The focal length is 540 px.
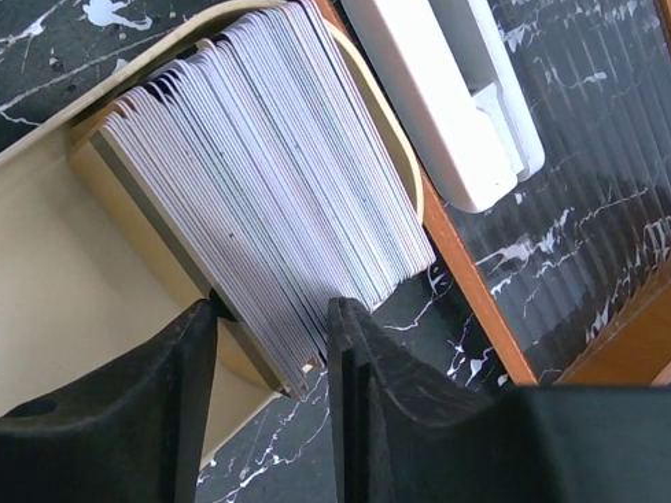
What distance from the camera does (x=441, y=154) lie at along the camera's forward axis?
203 millimetres

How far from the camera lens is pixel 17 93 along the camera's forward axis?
6.07 inches

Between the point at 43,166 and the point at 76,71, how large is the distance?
31 millimetres

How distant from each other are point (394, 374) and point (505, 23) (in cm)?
20.0

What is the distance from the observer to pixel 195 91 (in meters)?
0.125

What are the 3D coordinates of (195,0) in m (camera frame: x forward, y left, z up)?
(0.174, 0.046, 0.083)

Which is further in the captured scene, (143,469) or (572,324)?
(572,324)

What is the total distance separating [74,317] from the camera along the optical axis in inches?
6.67

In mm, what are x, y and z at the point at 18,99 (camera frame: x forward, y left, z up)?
(155, 95, 46)

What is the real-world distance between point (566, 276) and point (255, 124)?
0.207 metres

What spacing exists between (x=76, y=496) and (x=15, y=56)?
0.480 ft

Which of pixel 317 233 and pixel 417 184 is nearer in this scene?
pixel 317 233

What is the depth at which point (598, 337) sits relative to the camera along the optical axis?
0.981 ft

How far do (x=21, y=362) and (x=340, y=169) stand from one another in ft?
0.384

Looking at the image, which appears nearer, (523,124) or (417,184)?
(417,184)

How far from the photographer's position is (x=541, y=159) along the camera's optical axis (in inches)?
8.50

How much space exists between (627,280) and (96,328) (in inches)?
10.78

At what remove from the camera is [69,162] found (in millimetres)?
157

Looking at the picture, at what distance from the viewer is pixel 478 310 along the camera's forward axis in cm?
21.8

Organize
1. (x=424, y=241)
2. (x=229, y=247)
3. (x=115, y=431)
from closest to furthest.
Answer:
(x=115, y=431) < (x=229, y=247) < (x=424, y=241)

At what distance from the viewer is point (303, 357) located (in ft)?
0.492

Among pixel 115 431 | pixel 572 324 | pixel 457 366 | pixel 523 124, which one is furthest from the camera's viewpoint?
pixel 572 324

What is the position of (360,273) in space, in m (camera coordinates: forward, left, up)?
(0.154, -0.007, -0.006)
